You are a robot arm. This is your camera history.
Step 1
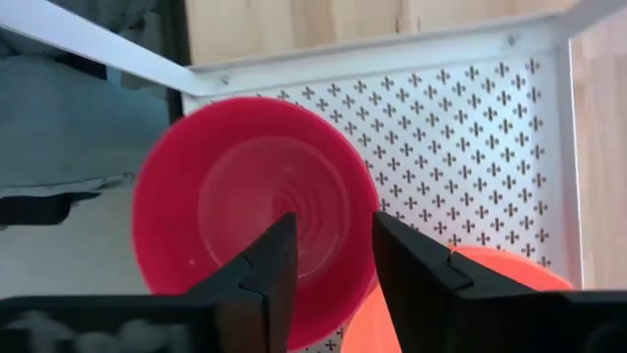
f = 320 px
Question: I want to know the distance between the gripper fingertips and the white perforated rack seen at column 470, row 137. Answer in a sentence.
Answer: Distance is 11.5 centimeters.

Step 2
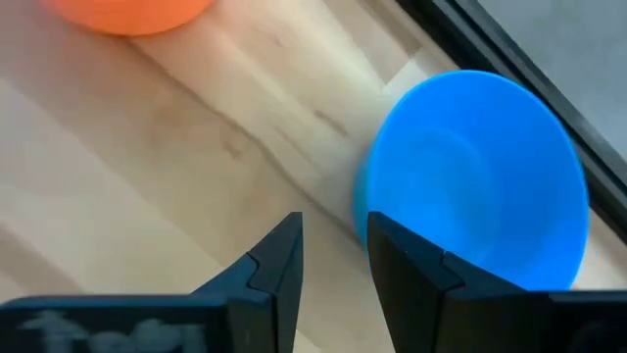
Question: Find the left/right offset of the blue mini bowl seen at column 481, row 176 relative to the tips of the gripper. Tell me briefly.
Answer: Maybe 8.7 centimeters right.

